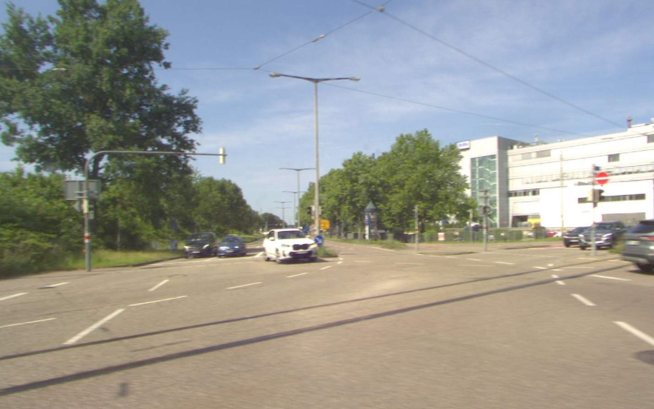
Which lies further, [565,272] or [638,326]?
[565,272]

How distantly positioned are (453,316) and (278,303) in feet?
11.8

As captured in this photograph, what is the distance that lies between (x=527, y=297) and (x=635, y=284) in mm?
3930

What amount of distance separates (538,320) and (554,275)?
296 inches

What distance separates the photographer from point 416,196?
6343 cm

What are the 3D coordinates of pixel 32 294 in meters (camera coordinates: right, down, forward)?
(-7.95, 2.33, 11.96)

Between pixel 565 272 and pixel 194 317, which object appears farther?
pixel 565 272

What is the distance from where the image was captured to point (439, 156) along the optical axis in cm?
6396

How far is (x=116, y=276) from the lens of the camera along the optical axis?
17538 millimetres

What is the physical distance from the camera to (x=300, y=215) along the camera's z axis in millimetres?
61767

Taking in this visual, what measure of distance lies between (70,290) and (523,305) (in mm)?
11819

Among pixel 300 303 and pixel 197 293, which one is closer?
pixel 300 303

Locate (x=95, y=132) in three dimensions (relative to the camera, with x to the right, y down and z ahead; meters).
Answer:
(-16.10, -4.79, 31.51)

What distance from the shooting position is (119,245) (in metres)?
33.7

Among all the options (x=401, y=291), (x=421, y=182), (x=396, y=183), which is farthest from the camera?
(x=396, y=183)

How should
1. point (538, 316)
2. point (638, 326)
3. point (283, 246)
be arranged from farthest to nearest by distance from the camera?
1. point (283, 246)
2. point (538, 316)
3. point (638, 326)

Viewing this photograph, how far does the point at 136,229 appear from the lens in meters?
49.1

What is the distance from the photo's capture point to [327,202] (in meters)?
78.7

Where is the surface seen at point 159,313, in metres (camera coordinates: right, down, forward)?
(-3.19, 1.99, 8.39)

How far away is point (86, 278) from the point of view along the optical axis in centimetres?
1674

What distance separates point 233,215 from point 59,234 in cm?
4848

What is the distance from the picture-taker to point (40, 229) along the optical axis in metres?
24.7

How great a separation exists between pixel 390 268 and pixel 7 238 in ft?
54.6
